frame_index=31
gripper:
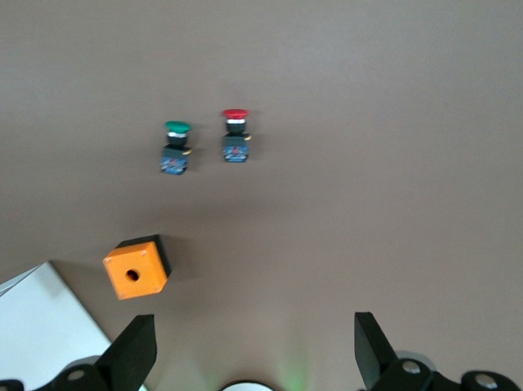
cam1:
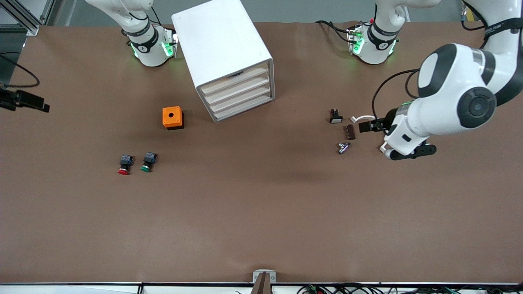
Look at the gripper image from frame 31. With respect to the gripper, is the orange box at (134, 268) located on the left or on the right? Left!
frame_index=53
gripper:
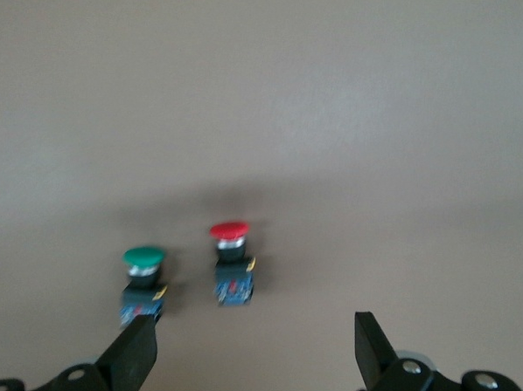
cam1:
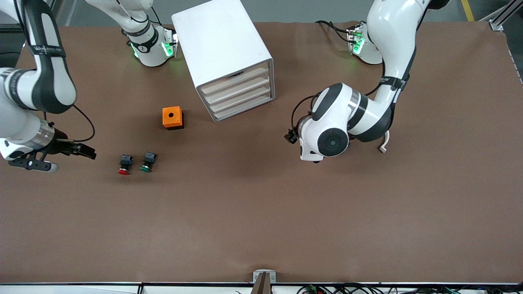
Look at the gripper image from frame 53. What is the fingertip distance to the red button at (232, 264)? Close to 17.5 centimeters.
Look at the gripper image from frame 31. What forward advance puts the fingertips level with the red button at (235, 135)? Close to 37.1 centimeters.
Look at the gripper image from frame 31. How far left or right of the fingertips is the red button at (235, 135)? Approximately 5.0 centimeters left.
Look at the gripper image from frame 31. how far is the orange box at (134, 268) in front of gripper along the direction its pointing Roughly 36.5 centimeters ahead of the tips.
